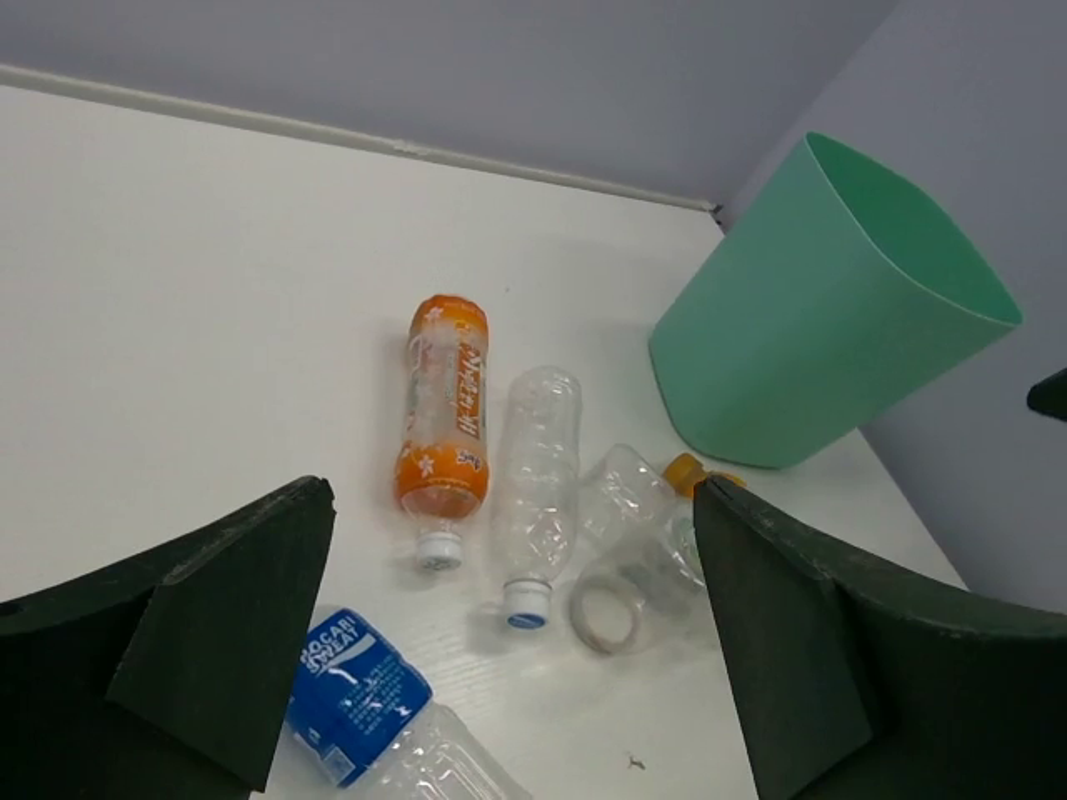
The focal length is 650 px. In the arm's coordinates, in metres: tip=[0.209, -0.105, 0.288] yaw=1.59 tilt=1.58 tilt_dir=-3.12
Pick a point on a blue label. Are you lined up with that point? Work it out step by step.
Blue label: at (357, 692)
Going straight down, the gripper lands at: (307, 725)
Error right in the picture: about 0.019 m
Error up in the picture: about 0.015 m
Picture right, in the arm's axes = (cos(yaw), sin(yaw)) = (cos(1.59), sin(1.59)) = (-0.019, 1.000)
Picture up, in the arm's axes = (-sin(yaw), cos(yaw)) = (-1.000, -0.019)
Move = error right * picture right + error up * picture up = 0.019 * (-0.019, 1.000) + 0.015 * (-1.000, -0.019) = (-0.015, 0.019) m
Goal = tip + move = (0.209, -0.105) + (-0.015, 0.019) = (0.194, -0.086) m
Length of the move = sqrt((-0.015)^2 + 0.019^2) = 0.024 m
Lined up (within 0.02 m)? 0.024 >= 0.02, so no
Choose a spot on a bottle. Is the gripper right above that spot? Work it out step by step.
Bottle: at (442, 465)
Going straight down, the gripper lands at: (307, 725)
Error right in the picture: about 0.053 m
Error up in the picture: about 0.166 m
Picture right, in the arm's axes = (cos(yaw), sin(yaw)) = (cos(1.59), sin(1.59)) = (-0.019, 1.000)
Picture up, in the arm's axes = (-sin(yaw), cos(yaw)) = (-1.000, -0.019)
Move = error right * picture right + error up * picture up = 0.053 * (-0.019, 1.000) + 0.166 * (-1.000, -0.019) = (-0.167, 0.050) m
Goal = tip + move = (0.209, -0.105) + (-0.167, 0.050) = (0.042, -0.055) m
Length of the move = sqrt((-0.167)^2 + 0.050^2) = 0.174 m
Lined up (within 0.02 m)? 0.174 >= 0.02, so no
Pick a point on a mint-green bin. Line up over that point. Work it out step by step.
Mint-green bin: at (846, 292)
Going straight down, the gripper lands at: (307, 725)
Error right in the picture: about 0.310 m
Error up in the picture: about 0.304 m
Picture right, in the arm's axes = (cos(yaw), sin(yaw)) = (cos(1.59), sin(1.59)) = (-0.019, 1.000)
Picture up, in the arm's axes = (-sin(yaw), cos(yaw)) = (-1.000, -0.019)
Move = error right * picture right + error up * picture up = 0.310 * (-0.019, 1.000) + 0.304 * (-1.000, -0.019) = (-0.310, 0.304) m
Goal = tip + move = (0.209, -0.105) + (-0.310, 0.304) = (-0.101, 0.199) m
Length of the move = sqrt((-0.310)^2 + 0.304^2) = 0.434 m
Already lined up (within 0.02 m)? 0.434 >= 0.02, so no
